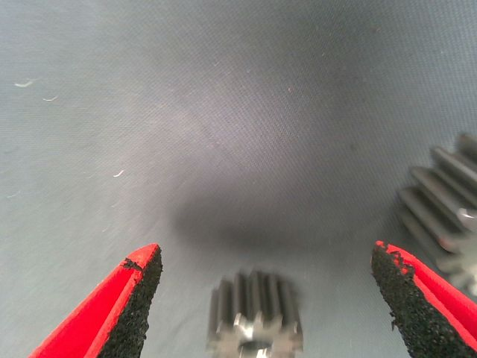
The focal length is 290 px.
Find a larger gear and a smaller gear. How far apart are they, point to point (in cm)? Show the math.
Larger gear: pixel (447, 216), depth ≈ 9.3 cm
Smaller gear: pixel (254, 317), depth ≈ 11.3 cm
Difference in the image plane ≈ 7.6 cm
Depth difference = 11.3 - 9.3 = 2.0 cm
Total distance = sqrt(difference in the image plane^2 + depth difference^2) = sqrt(7.6^2 + 2.0^2) = 7.9 cm
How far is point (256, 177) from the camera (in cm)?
10.4
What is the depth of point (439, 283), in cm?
7.4
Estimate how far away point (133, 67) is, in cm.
8.5
